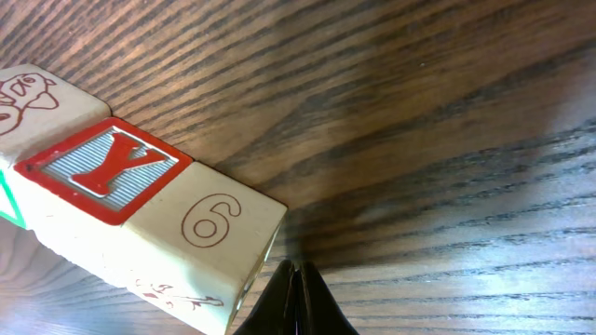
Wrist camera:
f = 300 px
What's the as-the-crow-flies distance from the spot at 373,113 to the spot at 164,45 (metres)?
=> About 0.053 metres, straight-line.
Check whether the spot at 450,245 lies at a greater depth than the spot at 373,304.
=> no
State how much farther from the camera the spot at 112,80 is than the spot at 373,113. Answer in metres.
=> Around 0.022 metres deeper.
What's the distance from my viewpoint to the spot at 162,174 (metres)?
=> I'd say 0.081 metres.
Need depth of the spot at 164,45 from the camera. Answer in metres.
=> Depth: 0.073 metres.
I need to know: is the spot at 143,67 over 0.2 metres from the camera?
=> no
